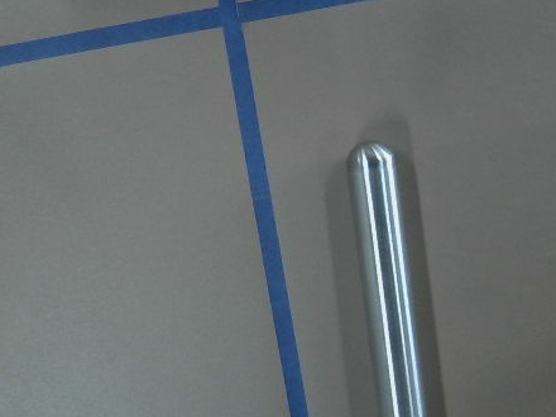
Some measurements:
[INFO] depth to the surface at (375, 94): 29.0 cm
[INFO] the surface at (538, 278) depth estimate: 30.6 cm
[INFO] depth of the surface at (311, 228): 30.3 cm
